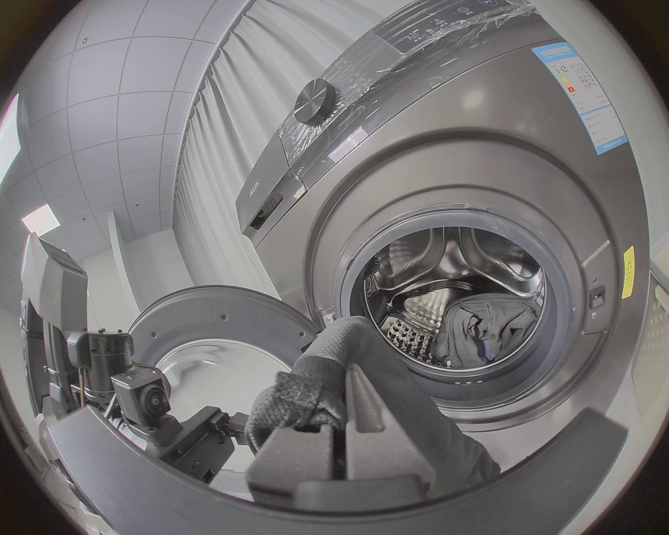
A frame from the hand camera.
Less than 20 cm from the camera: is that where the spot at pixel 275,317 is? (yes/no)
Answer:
no
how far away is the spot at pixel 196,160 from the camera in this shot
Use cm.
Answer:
It's roughly 152.0 cm from the lens.
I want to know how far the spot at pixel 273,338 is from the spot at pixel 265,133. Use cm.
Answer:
Estimated: 112.1 cm.
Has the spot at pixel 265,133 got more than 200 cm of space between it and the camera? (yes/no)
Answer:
no
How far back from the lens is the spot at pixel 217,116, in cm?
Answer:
Close to 108.2 cm.
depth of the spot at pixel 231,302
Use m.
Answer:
The spot at pixel 231,302 sits about 0.258 m away.
